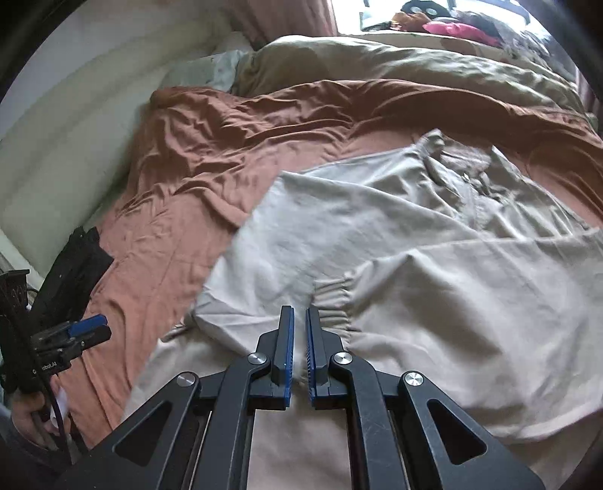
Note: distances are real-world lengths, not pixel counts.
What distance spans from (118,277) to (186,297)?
0.811ft

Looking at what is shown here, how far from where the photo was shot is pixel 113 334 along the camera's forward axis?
317mm

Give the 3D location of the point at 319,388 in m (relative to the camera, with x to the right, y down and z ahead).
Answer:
(0.008, 0.048, 0.074)

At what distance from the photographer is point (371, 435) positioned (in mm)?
47

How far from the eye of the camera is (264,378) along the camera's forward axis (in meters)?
0.08

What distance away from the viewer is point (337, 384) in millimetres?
76

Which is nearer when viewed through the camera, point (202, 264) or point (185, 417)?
point (185, 417)

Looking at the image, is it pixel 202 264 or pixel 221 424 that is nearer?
pixel 221 424

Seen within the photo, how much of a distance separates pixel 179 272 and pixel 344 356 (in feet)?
1.18

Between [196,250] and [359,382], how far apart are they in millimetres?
381

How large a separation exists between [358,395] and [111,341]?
1.484ft

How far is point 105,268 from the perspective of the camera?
1.457ft

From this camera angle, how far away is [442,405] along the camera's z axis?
5.4 centimetres

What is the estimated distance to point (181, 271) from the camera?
1.199ft

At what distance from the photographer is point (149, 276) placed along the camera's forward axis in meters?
0.38

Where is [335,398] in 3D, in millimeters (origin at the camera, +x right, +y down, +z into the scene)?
(13, 51, 71)
